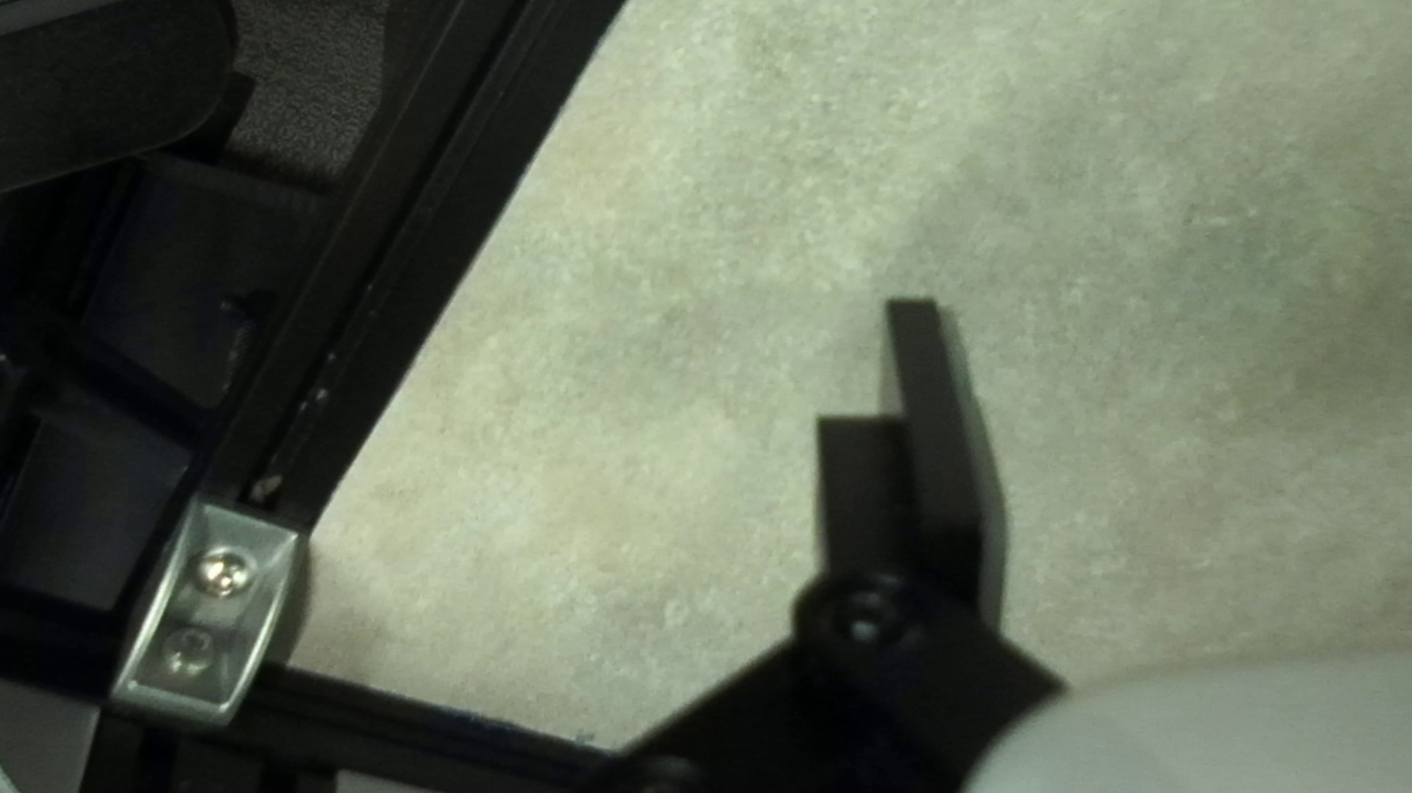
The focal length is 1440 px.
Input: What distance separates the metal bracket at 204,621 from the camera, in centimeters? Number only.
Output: 23.9
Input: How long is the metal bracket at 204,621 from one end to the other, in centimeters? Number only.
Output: 3.4
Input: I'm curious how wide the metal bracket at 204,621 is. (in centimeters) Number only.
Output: 2.0
